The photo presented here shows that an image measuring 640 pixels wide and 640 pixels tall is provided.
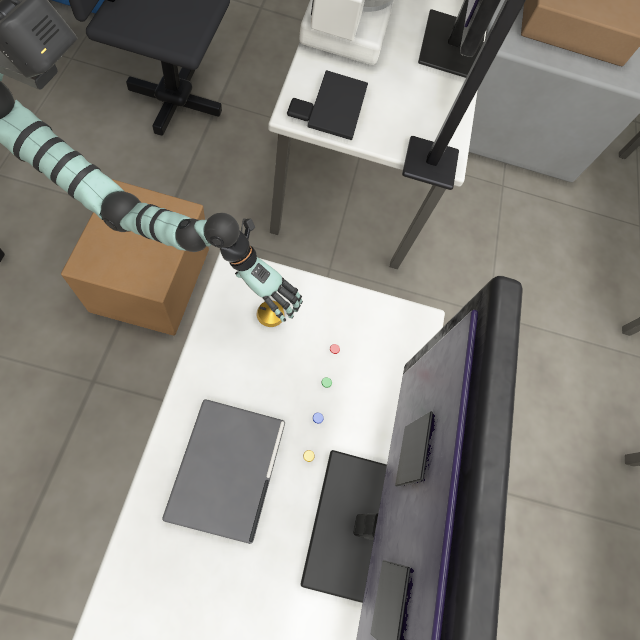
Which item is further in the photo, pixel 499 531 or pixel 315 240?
pixel 315 240

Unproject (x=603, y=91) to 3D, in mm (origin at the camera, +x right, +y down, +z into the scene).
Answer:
(1286, -1036, 2212)

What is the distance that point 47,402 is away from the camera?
6.257 ft

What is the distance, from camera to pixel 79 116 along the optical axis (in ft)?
8.02

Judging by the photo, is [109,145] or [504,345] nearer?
[504,345]

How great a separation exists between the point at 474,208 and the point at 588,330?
0.83 meters

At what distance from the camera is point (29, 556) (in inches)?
67.13

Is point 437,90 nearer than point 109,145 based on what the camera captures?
Yes

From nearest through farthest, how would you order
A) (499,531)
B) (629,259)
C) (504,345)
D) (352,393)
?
(499,531) < (504,345) < (352,393) < (629,259)

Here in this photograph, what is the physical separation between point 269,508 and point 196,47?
184.4 cm

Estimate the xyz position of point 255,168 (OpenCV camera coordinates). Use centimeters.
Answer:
(-32.7, -76.9, 247.5)

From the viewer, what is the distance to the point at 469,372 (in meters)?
0.70

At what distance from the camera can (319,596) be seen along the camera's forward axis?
1130 millimetres

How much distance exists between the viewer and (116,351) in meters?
2.02

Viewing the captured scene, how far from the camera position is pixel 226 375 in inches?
51.05

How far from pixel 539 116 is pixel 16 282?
2538mm

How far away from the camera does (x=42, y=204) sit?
2229 millimetres

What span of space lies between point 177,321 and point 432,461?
5.045 feet

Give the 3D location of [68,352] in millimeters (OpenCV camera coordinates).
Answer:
(-1027, 133, 1992)

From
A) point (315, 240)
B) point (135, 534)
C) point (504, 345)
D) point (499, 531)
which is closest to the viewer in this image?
point (499, 531)

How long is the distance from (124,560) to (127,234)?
117.7 cm

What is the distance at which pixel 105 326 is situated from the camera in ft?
6.74

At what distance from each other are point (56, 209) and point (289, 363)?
5.133 feet
